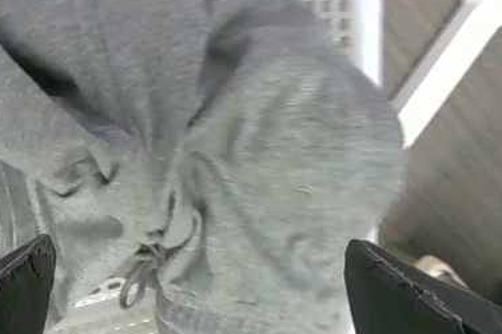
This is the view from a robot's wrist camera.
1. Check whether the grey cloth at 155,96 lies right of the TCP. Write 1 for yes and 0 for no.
0
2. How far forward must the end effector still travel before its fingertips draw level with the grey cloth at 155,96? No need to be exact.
around 3 in
